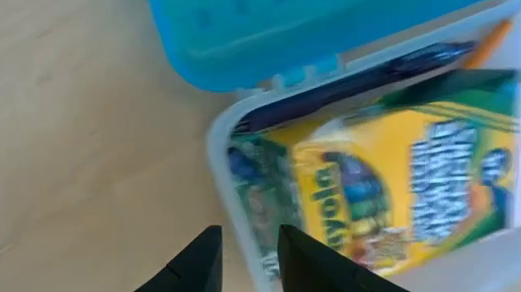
> If the gripper were to line up with the dark pen at (367, 75), would it shift left or right?
Right.
> lateral/vertical alignment correction for the yellow-green crayon box at (396, 173)
Give it in mm.
55 millimetres to the right and 19 millimetres up.
> From what the wrist cam shows, up or down to be dead-on the dark pen at (367, 75)?
Up.
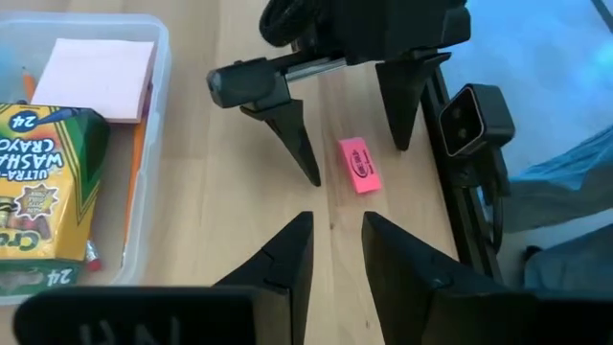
> If the gripper were to line up with the crayon box at (41, 182), would it shift left or right?
Left.
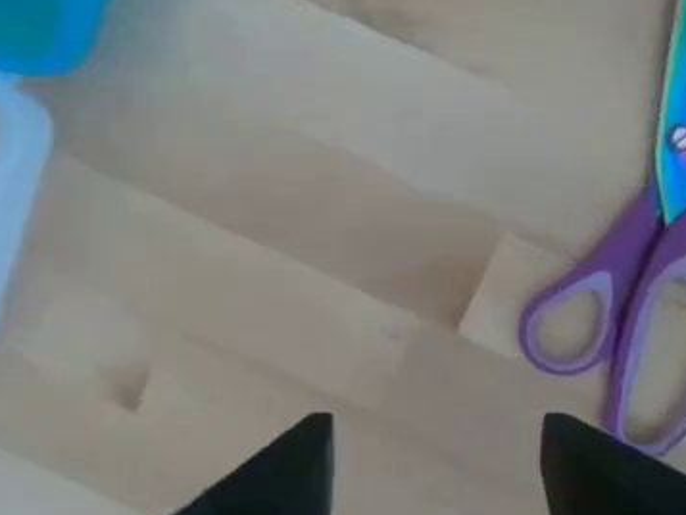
> If the gripper were to line up with the purple-handled scissors at (650, 291), would it shift left or right?
Right.
